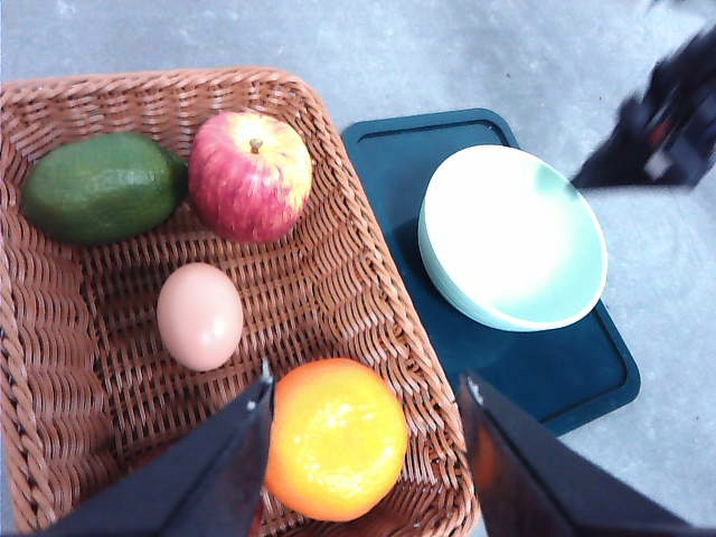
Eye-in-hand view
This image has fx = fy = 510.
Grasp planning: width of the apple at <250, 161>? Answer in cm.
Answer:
It's about 6.8 cm across.
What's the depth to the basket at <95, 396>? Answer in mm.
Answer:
Close to 261 mm.
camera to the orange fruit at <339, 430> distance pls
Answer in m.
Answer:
That's 0.243 m.
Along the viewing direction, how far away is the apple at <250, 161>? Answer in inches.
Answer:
The depth is 10.8 in.
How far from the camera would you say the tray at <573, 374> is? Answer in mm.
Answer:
I'd say 379 mm.
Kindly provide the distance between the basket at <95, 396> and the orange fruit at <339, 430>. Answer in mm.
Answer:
Approximately 128 mm.
